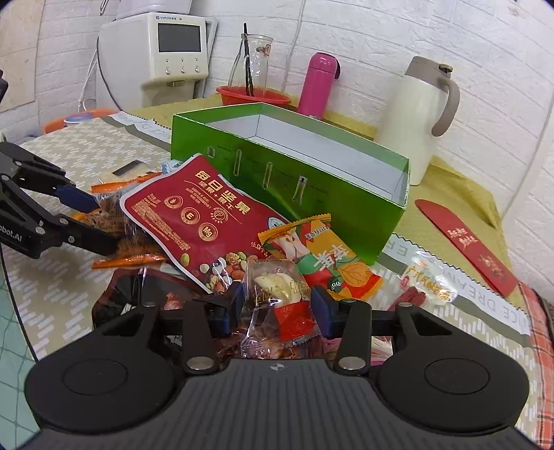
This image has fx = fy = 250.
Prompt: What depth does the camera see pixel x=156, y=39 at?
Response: Looks like 51.4 centimeters.

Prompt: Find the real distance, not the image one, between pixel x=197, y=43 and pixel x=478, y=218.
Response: About 90.8 centimeters, straight-line.

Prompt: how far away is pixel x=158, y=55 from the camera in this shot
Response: Roughly 54.3 centimeters from the viewpoint.

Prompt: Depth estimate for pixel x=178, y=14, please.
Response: Maybe 53.0 centimeters.

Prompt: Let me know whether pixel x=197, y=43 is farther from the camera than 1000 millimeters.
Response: no

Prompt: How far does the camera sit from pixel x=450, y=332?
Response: Around 6.2 centimeters.

